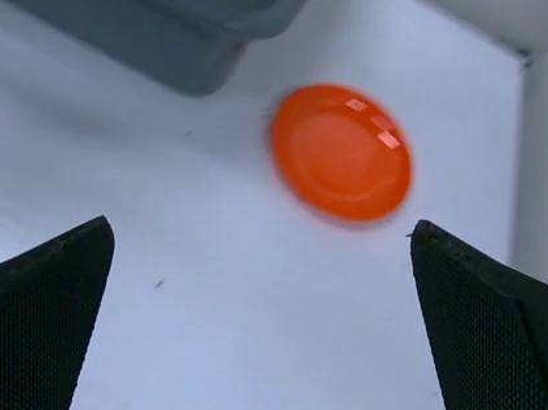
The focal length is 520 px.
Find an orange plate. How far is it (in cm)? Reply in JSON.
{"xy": [342, 155], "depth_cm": 51.7}
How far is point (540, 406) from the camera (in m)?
0.075
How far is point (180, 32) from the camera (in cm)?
40.8
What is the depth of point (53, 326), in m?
0.110
